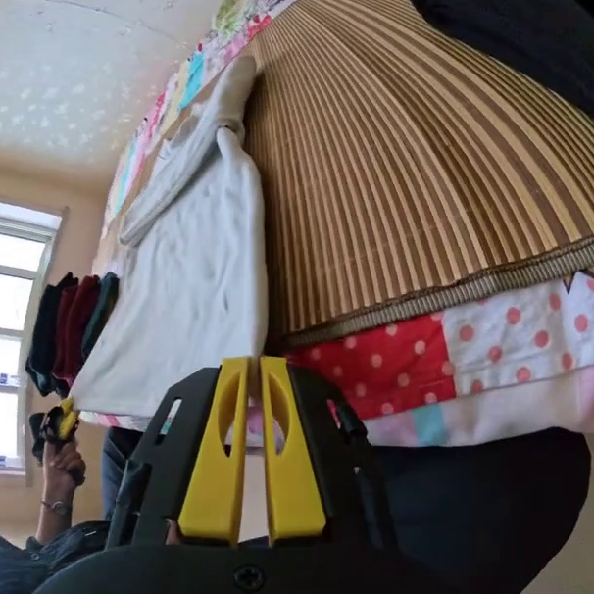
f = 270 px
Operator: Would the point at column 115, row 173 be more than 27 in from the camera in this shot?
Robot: yep
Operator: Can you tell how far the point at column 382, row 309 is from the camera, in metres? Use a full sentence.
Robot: The point at column 382, row 309 appears at a camera distance of 0.177 m.
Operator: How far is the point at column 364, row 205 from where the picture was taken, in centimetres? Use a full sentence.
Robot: Looking through the camera, the point at column 364, row 205 is about 20.8 cm away.
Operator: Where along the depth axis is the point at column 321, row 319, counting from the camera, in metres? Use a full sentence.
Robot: The point at column 321, row 319 is at a depth of 0.199 m.
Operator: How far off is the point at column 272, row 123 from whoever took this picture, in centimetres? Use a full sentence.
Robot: Measured from the camera, the point at column 272, row 123 is 32.9 cm away.
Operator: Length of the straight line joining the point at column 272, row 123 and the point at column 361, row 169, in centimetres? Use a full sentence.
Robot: A string stretched from the point at column 272, row 123 to the point at column 361, row 169 would measure 18.1 cm.
